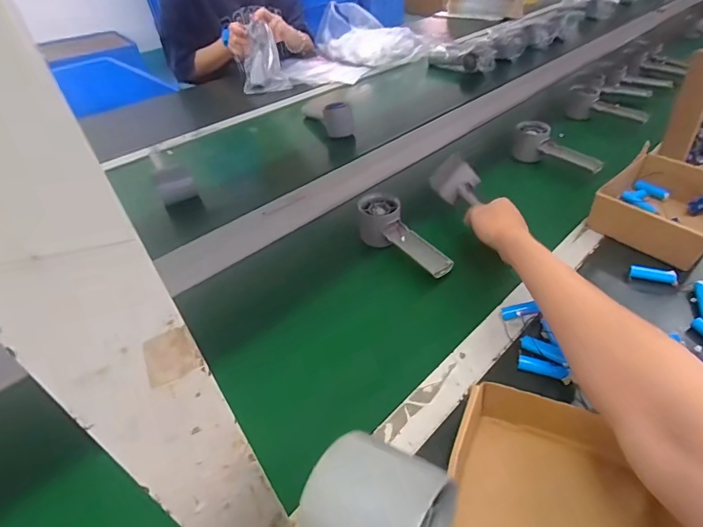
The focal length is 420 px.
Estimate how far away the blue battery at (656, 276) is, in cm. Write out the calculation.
Edge pixels: (629, 271), (678, 279)
Physical size ≈ 6.0 cm
Size in pixels = √((678 - 629)² + (279 - 271)²) = 50 px
Distance = focal length × physical size / size in pixels = 420 × 6.0 / 50 = 50.4 cm
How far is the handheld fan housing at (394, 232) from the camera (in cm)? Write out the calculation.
Edge pixels: (364, 195), (436, 278)
Physical size ≈ 14.5 cm
Size in pixels = √((436 - 364)² + (278 - 195)²) = 110 px
Distance = focal length × physical size / size in pixels = 420 × 14.5 / 110 = 55.4 cm
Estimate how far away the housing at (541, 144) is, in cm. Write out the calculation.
Edge pixels: (511, 149), (603, 163)
Physical size ≈ 15.9 cm
Size in pixels = √((603 - 511)² + (163 - 149)²) = 93 px
Distance = focal length × physical size / size in pixels = 420 × 15.9 / 93 = 71.8 cm
